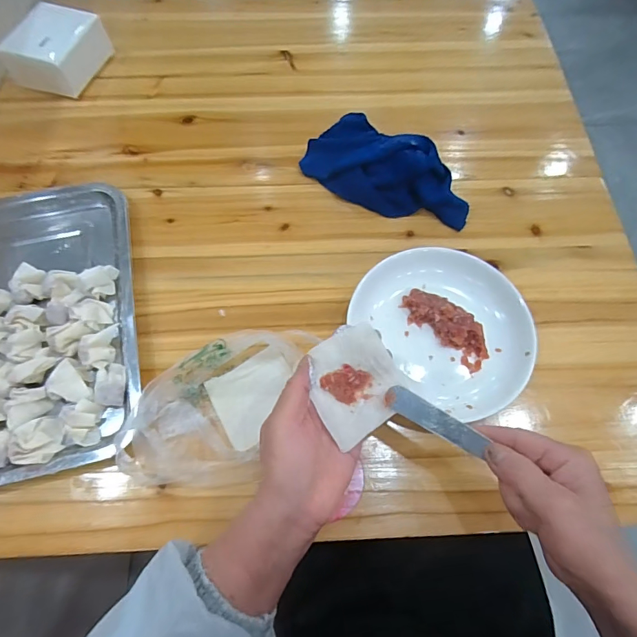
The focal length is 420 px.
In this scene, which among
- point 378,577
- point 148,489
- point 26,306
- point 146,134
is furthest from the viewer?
point 146,134

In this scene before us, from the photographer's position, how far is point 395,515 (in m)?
0.366

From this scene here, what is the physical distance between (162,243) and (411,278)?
274 millimetres

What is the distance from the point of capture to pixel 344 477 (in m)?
0.318

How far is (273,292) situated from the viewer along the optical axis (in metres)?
0.454

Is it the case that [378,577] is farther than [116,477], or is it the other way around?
[378,577]

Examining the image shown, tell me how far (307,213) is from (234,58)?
0.289 metres

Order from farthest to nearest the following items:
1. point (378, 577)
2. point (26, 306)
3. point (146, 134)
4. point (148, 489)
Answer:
1. point (146, 134)
2. point (378, 577)
3. point (26, 306)
4. point (148, 489)

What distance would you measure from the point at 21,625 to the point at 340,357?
1.959 feet

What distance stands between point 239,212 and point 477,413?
33.2 cm

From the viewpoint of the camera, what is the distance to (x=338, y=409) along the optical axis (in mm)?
332

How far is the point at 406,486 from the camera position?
14.83 inches

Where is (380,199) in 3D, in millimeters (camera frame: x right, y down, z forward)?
(71, -136, 483)

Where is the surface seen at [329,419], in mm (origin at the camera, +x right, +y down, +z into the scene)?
(8, 78, 327)

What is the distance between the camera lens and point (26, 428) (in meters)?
0.363

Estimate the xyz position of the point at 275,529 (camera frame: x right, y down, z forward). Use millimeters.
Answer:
(-29, 140, 280)

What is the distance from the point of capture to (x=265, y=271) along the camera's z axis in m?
0.464

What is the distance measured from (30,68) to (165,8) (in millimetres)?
233

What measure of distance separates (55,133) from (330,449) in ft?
1.702

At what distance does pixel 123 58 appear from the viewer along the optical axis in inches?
23.41

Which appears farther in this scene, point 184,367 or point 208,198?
point 208,198

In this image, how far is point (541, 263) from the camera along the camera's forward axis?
1.536 ft
